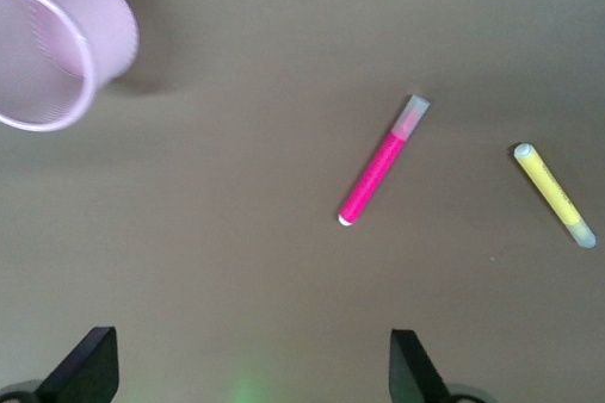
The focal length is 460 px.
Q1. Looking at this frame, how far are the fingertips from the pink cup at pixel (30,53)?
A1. 30.4 centimeters

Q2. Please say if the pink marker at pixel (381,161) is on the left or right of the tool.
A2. right

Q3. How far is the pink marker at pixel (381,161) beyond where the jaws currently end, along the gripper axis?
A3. 23.9 centimeters

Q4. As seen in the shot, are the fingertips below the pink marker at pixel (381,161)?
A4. yes

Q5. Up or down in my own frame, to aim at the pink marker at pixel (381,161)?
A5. up

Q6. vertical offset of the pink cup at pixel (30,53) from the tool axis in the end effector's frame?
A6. up 14.4 centimeters

